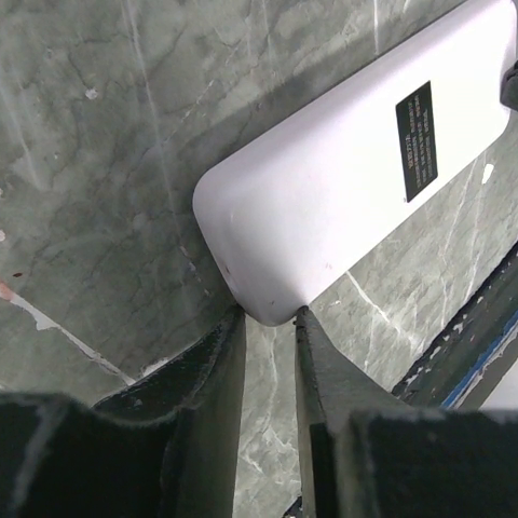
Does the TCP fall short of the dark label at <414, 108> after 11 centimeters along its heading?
no

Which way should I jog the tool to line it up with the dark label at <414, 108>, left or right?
right

